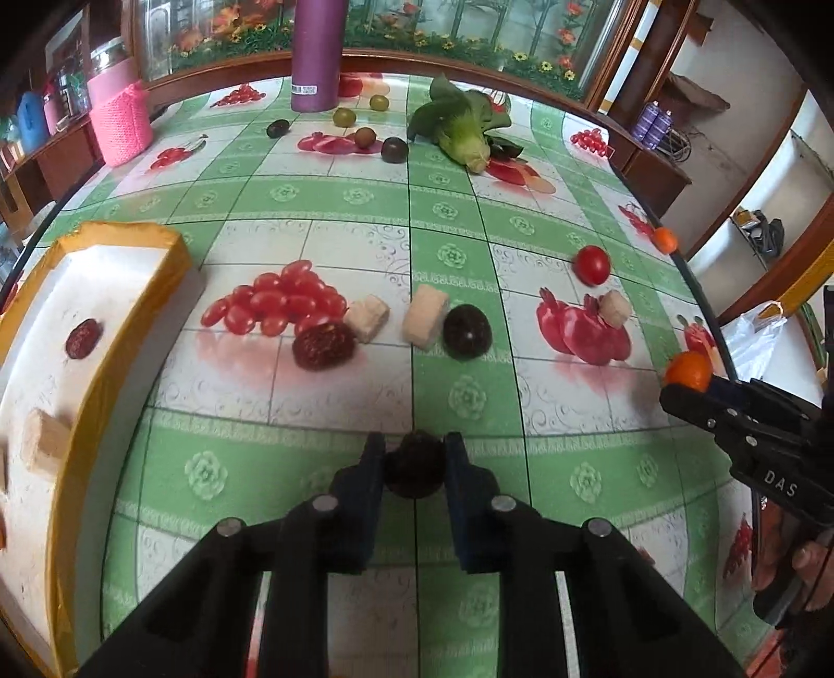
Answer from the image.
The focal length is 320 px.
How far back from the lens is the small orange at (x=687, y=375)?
roughly 5.2 inches
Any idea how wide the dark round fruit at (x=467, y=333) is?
roughly 1.0 inches
